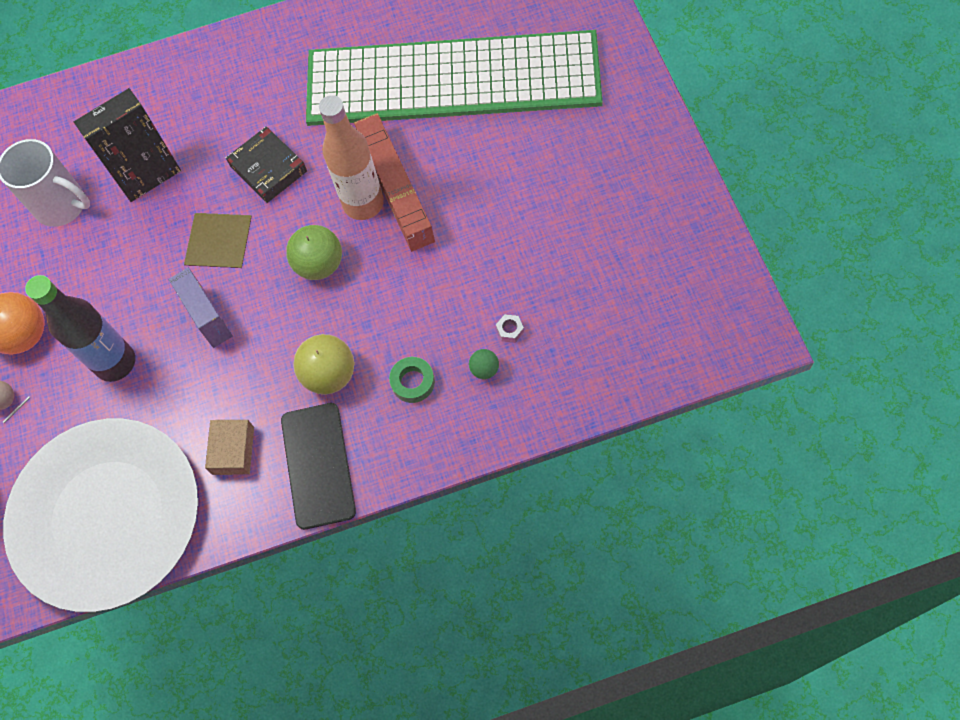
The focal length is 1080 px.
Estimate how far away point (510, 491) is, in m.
2.344
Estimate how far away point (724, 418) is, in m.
2.372
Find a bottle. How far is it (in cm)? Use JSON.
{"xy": [349, 162], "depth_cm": 139.8}
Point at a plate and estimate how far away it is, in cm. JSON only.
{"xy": [100, 515], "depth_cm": 138.8}
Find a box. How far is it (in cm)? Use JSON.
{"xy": [266, 164], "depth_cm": 154.6}
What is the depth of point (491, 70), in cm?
159.5
